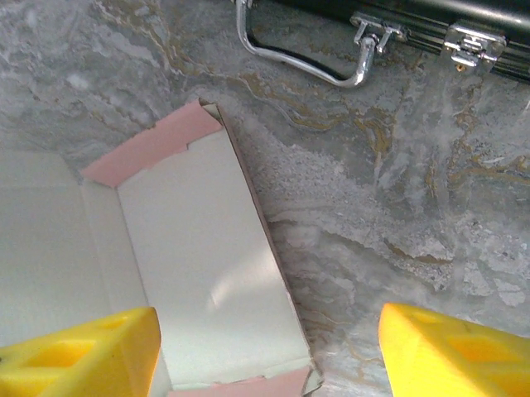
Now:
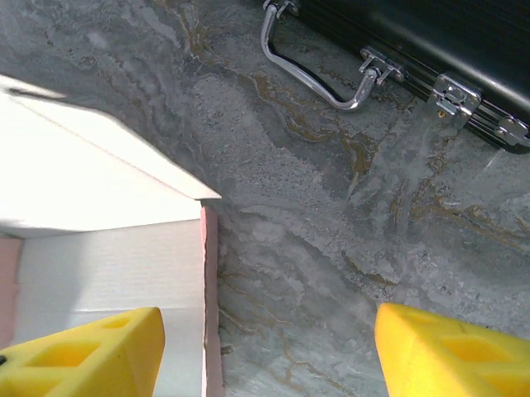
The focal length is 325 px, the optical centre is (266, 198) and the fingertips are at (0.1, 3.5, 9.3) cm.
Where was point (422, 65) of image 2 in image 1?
[425, 20]
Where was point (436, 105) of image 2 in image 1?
[453, 60]
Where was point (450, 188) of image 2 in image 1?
[487, 144]
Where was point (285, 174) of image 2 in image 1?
[303, 172]
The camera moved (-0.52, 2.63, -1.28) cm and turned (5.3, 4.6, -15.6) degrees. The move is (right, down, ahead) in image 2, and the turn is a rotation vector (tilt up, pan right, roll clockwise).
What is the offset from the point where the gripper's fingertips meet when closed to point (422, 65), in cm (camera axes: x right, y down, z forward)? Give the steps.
Same point in image 1: (425, 20)
Lens distortion: small
Corrected for the turn = (425, 20) rotated by (-5.3, -4.6, 15.6) degrees = (423, 104)
Disparity in y = 104 - 65 = 39 px
Pixels from centre = 104 - 198 = -94 px
Depth = (focal length * move down - pixels from centre * move ahead) / disparity = (325 * 2.63 - (-94) * (-1.28)) / 39 = (854.75 - 120.32) / 39 = 734.43 / 39 = 18.8 cm
Right of the camera ≈ 9.2 cm
Down from the camera ≈ -7.8 cm
From the fingertips = (right, down, depth) - fingertips = (9.2, -7.8, 18.8) - (0.1, 3.5, 9.3) = (9.1, -11.3, 9.5) cm
Is that point where the fingertips would close? no
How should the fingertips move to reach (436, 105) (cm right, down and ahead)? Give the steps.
Same point in image 1: (453, 60)
Lens distortion: small
Corrected for the turn = (453, 60) rotated by (-5.3, -4.6, 15.6) degrees = (439, 146)
Disparity in y = 146 - 105 = 41 px
Pixels from centre = 146 - 198 = -52 px
Depth = (focal length * move down - pixels from centre * move ahead) / disparity = (325 * 2.63 - (-52) * (-1.28)) / 41 = (854.75 - 66.56) / 41 = 788.19 / 41 = 19.2 cm
Right of the camera ≈ 10.2 cm
Down from the camera ≈ -5.6 cm
From the fingertips = (right, down, depth) - fingertips = (10.2, -5.6, 19.2) - (0.1, 3.5, 9.3) = (10.1, -9.1, 9.9) cm
Is that point where the fingertips would close? no
